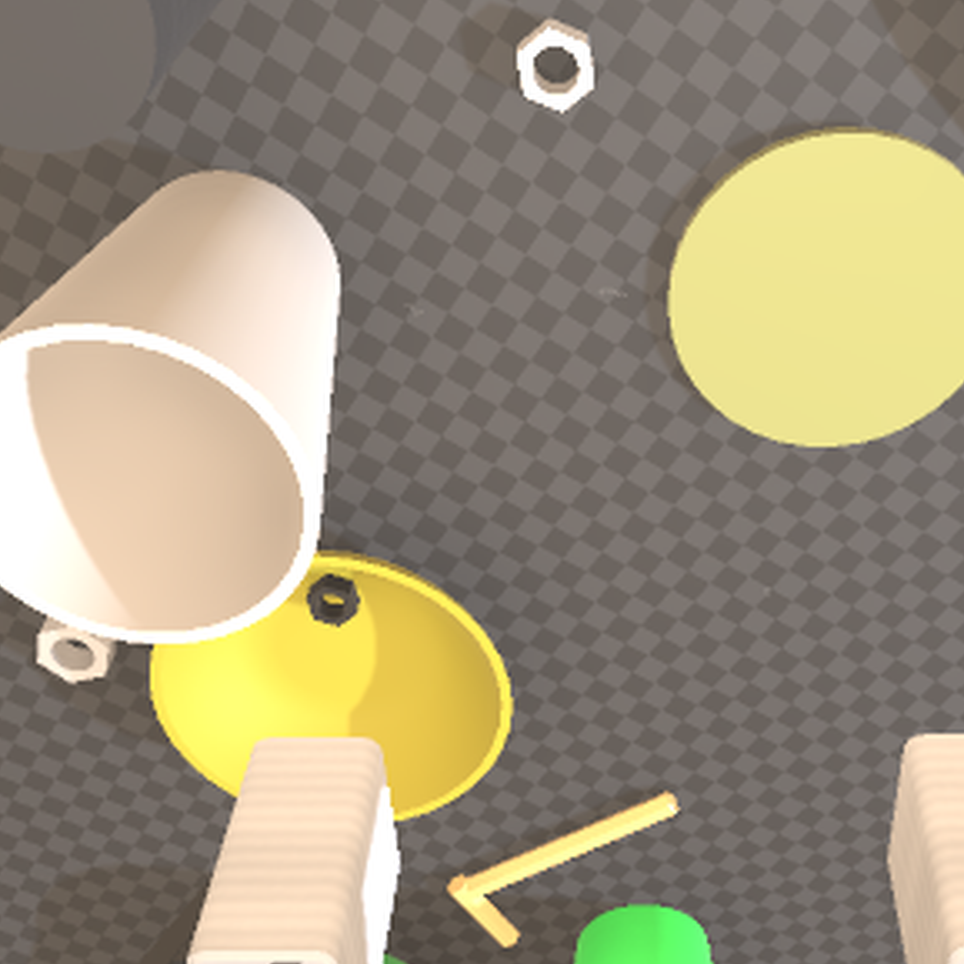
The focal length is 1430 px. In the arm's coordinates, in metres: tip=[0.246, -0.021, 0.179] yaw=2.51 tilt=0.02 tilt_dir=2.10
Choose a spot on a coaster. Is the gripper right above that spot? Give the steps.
Coaster: at (835, 288)
Where the gripper would land: (620, 13)
Gap right in the image ≈ 0.054 m
Gap up in the image ≈ -0.065 m
Image right, in the arm's axes = (cos(yaw), sin(yaw)) = (cos(2.51), sin(2.51)) = (-0.807, 0.590)
Image up, in the arm's axes = (-sin(yaw), cos(yaw)) = (-0.590, -0.807)
Move = gap right · image right + gap up · image up = 0.054 · (-0.807, 0.590) + (-0.065) · (-0.590, -0.807) = (-0.005, 0.084) m
Goal = tip + move = (0.246, -0.021) + (-0.005, 0.084) = (0.241, 0.063) m
Length of the move = √((-0.005)² + 0.084²) = 0.084 m
Lined up (within 0.02 m)? 0.084 ≥ 0.02, so no
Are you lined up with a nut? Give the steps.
Nut: at (538, 81)
Where the gripper would land: (620, 13)
Gap right in the image ≈ -0.019 m
Gap up in the image ≈ -0.014 m
Image right, in the arm's axes = (cos(yaw), sin(yaw)) = (cos(2.51), sin(2.51)) = (-0.807, 0.590)
Image up, in the arm's axes = (-sin(yaw), cos(yaw)) = (-0.590, -0.807)
Move = gap right · image right + gap up · image up = -0.019 · (-0.807, 0.590) + (-0.014) · (-0.590, -0.807) = (0.024, 0.000) m
Goal = tip + move = (0.246, -0.021) + (0.024, 0.000) = (0.270, -0.021) m
Length of the move = √(0.024² + 0.000²) = 0.024 m
Lined up (within 0.02 m)? 0.024 ≥ 0.02, so no
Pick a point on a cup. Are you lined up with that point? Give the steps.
Cup: at (145, 438)
Where the gripper would land: (620, 13)
Gap right in the image ≈ -0.113 m
Gap up in the image ≈ -0.083 m
Image right, in the arm's axes = (cos(yaw), sin(yaw)) = (cos(2.51), sin(2.51)) = (-0.807, 0.590)
Image up, in the arm's axes = (-sin(yaw), cos(yaw)) = (-0.590, -0.807)
Move = gap right · image right + gap up · image up = -0.113 · (-0.807, 0.590) + (-0.083) · (-0.590, -0.807) = (0.140, 0.000) m
Goal = tip + move = (0.246, -0.021) + (0.140, 0.000) = (0.386, -0.021) m
Length of the move = √(0.140² + 0.000²) = 0.140 m
Lined up (within 0.02 m)? 0.140 ≥ 0.02, so no
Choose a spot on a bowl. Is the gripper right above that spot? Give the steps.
Bowl: at (345, 685)
Where the gripper would land: (620, 13)
Gap right in the image ≈ -0.087 m
Gap up in the image ≈ -0.195 m
Image right, in the arm's axes = (cos(yaw), sin(yaw)) = (cos(2.51), sin(2.51)) = (-0.807, 0.590)
Image up, in the arm's axes = (-sin(yaw), cos(yaw)) = (-0.590, -0.807)
Move = gap right · image right + gap up · image up = -0.087 · (-0.807, 0.590) + (-0.195) · (-0.590, -0.807) = (0.185, 0.106) m
Goal = tip + move = (0.246, -0.021) + (0.185, 0.106) = (0.431, 0.085) m
Length of the move = √(0.185² + 0.106²) = 0.213 m
Lined up (within 0.02 m)? 0.213 ≥ 0.02, so no
